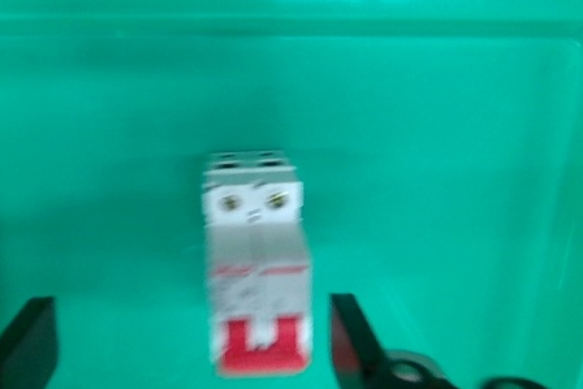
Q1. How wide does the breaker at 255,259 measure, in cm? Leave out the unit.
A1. 3.6

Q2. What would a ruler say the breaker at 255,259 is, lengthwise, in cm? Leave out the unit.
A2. 8.8

